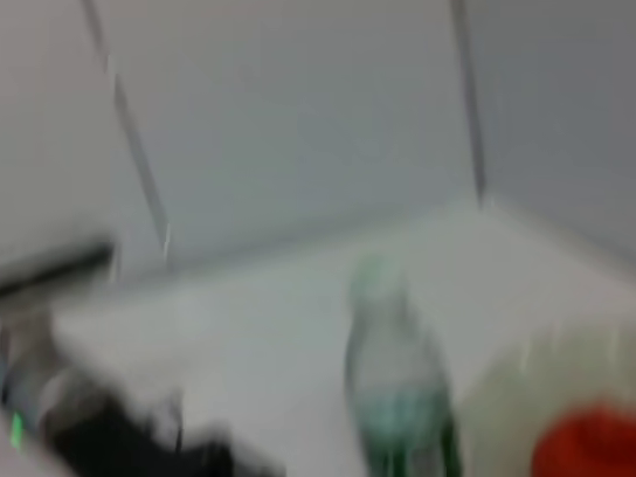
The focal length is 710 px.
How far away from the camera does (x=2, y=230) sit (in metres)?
0.78

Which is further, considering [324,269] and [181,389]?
[324,269]

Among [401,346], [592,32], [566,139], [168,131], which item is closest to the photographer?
[401,346]

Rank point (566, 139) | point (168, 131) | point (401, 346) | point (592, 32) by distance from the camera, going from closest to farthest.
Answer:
point (401, 346) < point (592, 32) < point (566, 139) < point (168, 131)

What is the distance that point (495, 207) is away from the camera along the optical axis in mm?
889

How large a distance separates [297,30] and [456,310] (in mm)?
355

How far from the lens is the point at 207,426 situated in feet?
1.93

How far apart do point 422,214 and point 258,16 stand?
319 millimetres

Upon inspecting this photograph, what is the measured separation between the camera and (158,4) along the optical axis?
75.1 cm

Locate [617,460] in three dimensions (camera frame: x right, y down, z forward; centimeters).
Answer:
(16.4, 12.2, 39.8)

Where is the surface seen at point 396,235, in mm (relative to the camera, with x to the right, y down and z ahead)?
(99, -4, 887)

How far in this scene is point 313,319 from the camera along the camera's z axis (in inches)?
28.44

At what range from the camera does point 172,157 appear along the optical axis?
2.667ft

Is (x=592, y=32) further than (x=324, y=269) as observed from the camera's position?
No

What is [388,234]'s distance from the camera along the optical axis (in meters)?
0.89

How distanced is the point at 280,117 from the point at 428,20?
8.03 inches

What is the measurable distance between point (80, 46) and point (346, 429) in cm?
48.5

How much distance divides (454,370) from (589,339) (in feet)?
0.42

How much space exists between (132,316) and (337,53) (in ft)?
1.25

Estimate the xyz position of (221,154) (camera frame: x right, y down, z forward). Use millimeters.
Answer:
(-113, -98, 824)

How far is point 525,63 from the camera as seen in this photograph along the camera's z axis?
2.381 feet

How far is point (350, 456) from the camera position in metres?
0.52

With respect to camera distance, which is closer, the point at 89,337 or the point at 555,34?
the point at 555,34
